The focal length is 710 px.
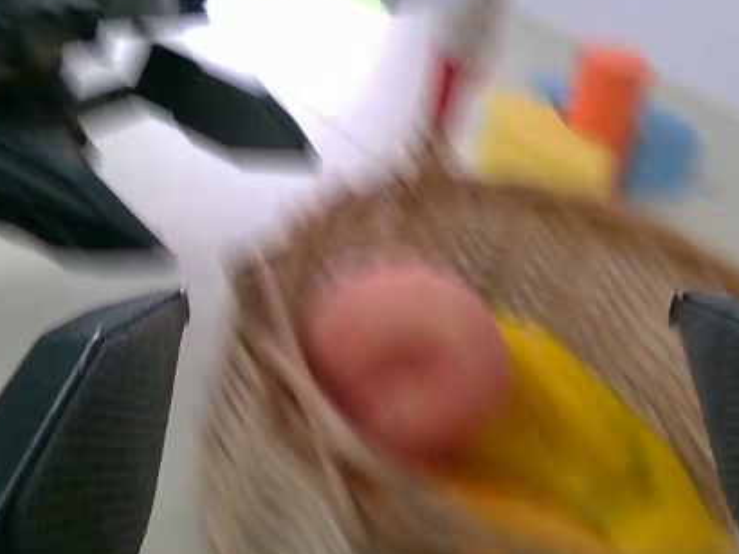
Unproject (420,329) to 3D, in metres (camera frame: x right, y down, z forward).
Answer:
(0.014, 0.014, 0.198)

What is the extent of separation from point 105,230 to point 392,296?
3.12 inches

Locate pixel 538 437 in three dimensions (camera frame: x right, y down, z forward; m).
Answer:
(0.055, 0.053, 0.235)

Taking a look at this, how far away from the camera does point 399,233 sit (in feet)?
0.928

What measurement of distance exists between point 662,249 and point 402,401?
0.143 meters

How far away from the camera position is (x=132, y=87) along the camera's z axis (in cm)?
23.7

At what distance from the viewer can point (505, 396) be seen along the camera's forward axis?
0.208 metres

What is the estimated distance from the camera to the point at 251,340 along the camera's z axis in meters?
0.184

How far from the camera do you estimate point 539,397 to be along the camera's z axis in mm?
237

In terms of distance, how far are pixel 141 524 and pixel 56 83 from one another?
0.155m

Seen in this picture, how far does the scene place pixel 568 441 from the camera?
24.0 cm

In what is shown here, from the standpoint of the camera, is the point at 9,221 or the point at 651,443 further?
the point at 651,443

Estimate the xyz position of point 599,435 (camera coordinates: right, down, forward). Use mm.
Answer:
(79, 55, 246)

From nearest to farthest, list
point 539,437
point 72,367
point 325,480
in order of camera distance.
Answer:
1. point 72,367
2. point 325,480
3. point 539,437

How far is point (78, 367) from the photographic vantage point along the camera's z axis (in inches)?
2.76

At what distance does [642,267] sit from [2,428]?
0.265m

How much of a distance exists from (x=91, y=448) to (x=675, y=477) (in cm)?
23.2

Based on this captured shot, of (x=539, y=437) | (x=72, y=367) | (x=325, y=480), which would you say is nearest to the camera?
(x=72, y=367)

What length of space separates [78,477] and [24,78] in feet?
0.521

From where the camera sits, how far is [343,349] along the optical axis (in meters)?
0.195

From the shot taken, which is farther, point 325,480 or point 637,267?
point 637,267

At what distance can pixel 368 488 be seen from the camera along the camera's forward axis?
14.6cm

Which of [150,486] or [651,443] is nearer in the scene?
[150,486]
